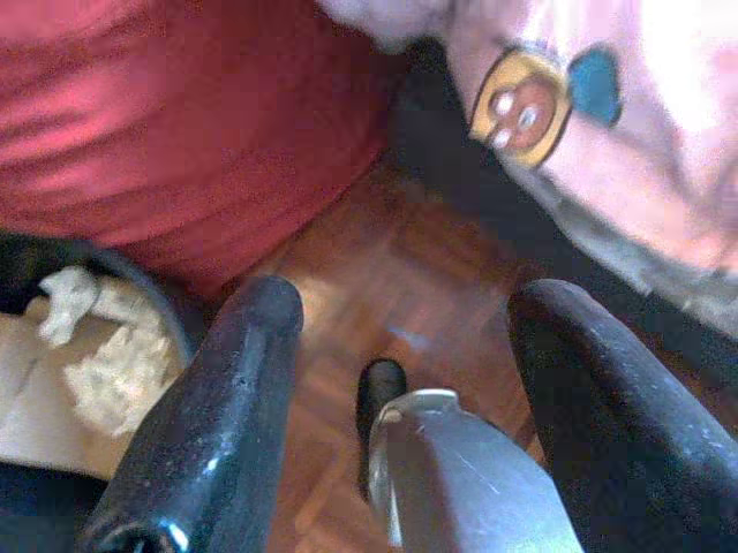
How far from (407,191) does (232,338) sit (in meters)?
0.63

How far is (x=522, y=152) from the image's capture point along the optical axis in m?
0.31

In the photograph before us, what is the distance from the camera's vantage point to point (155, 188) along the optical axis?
352mm

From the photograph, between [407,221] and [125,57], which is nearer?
[125,57]

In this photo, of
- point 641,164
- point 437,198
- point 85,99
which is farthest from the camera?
point 437,198

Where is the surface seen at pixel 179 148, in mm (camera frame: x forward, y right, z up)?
(334, -135, 91)

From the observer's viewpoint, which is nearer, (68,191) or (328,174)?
(68,191)

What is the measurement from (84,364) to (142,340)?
0.07 meters

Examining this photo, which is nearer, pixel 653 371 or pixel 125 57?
pixel 653 371

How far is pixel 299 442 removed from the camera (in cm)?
66.4

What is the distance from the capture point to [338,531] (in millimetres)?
655

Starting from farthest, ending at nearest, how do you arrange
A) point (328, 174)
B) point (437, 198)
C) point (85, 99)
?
1. point (437, 198)
2. point (328, 174)
3. point (85, 99)

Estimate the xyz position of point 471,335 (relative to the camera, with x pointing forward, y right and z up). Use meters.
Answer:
(0.666, 0.148, -0.087)

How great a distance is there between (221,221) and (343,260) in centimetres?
25.4

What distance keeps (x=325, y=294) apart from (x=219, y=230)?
0.24 metres

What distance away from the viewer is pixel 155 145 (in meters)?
0.32

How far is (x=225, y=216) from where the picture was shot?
0.45m

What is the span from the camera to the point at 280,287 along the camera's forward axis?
0.306 ft

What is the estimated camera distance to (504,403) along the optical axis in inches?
25.93

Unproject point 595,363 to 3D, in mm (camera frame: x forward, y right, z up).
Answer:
(70, 34, -13)

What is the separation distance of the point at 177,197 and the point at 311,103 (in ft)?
0.45

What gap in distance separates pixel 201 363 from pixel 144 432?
0.01m

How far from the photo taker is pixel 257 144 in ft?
1.29
